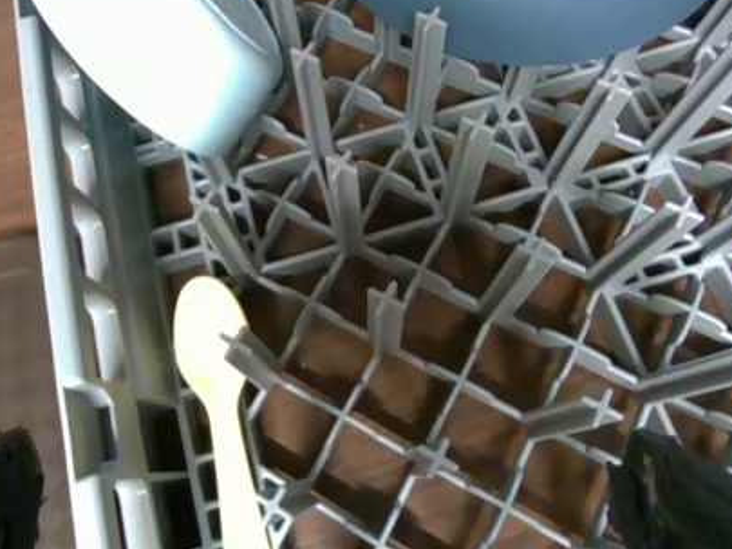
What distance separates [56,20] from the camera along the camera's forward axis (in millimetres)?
200

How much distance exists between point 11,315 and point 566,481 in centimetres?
28.2

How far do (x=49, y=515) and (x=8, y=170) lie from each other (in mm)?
193

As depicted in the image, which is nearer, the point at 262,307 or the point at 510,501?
the point at 510,501

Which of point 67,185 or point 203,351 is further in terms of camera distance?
point 203,351

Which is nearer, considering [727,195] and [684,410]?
[684,410]

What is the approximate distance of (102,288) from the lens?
0.221 metres

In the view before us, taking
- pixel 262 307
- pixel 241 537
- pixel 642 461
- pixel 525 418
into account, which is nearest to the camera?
pixel 642 461

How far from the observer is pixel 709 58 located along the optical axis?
0.311 m

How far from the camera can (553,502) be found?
263 mm

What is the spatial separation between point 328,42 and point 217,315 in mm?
179

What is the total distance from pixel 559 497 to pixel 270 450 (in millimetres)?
130

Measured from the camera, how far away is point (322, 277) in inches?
11.09

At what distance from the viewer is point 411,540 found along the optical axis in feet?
0.849

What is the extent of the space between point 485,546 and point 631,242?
0.140 meters

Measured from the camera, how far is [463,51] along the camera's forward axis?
26.3 centimetres

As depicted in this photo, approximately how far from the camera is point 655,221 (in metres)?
0.218

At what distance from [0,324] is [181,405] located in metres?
0.115

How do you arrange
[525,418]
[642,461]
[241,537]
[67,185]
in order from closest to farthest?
[642,461] → [67,185] → [241,537] → [525,418]

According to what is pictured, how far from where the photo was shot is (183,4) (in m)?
0.211

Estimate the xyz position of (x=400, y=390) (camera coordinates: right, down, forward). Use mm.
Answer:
(15, 55, 279)

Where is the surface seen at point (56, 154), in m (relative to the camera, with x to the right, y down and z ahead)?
(-0.118, -0.046, 0.214)

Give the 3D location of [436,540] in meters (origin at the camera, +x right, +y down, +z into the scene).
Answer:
(0.030, 0.116, 0.259)
